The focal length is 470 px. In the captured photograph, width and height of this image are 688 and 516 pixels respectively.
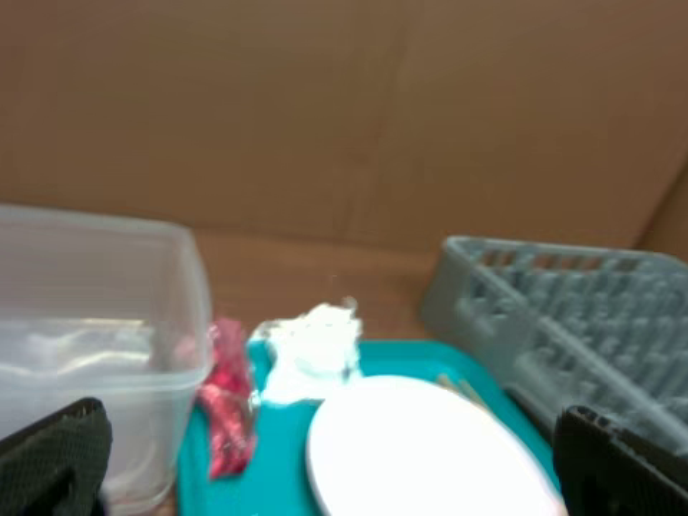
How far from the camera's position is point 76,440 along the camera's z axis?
0.082 meters

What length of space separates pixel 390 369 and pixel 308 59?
0.373 metres

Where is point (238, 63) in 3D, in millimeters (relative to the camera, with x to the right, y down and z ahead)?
(-122, -224, 533)

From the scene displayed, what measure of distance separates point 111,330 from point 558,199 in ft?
2.454

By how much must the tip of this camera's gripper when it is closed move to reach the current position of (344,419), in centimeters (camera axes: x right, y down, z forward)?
(0.3, 9.5, 27.7)

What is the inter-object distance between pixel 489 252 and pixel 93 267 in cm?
46.3

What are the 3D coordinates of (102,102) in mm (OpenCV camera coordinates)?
(-265, -171, 503)

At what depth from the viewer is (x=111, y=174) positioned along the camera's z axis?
21.45 inches

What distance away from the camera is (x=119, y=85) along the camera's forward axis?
0.501m

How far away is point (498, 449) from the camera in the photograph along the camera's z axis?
0.393 m

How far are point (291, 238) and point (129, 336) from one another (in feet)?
1.041

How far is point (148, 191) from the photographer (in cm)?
57.0

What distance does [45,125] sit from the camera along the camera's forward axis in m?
0.495

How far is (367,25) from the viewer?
0.563m

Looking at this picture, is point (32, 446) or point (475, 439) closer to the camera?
point (32, 446)

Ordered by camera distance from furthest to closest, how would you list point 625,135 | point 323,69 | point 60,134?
point 625,135 > point 323,69 > point 60,134

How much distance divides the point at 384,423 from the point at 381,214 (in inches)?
15.16

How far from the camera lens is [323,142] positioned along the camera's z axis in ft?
2.034

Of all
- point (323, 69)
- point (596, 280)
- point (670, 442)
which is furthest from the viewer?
point (596, 280)

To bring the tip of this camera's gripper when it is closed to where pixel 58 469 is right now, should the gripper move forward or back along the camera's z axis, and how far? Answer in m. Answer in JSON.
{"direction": "back", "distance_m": 0.018}

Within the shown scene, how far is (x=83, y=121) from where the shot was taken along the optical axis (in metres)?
0.507

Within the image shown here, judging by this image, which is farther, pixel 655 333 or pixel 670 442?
pixel 655 333

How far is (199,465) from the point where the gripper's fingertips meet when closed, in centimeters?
25.2

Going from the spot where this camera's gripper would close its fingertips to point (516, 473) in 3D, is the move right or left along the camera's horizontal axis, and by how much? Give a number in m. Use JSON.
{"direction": "right", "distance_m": 0.143}

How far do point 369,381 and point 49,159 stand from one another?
0.429 meters

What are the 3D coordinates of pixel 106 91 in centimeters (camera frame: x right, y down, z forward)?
(-25.9, -18.2, 49.9)

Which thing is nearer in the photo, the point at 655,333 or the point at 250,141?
the point at 250,141
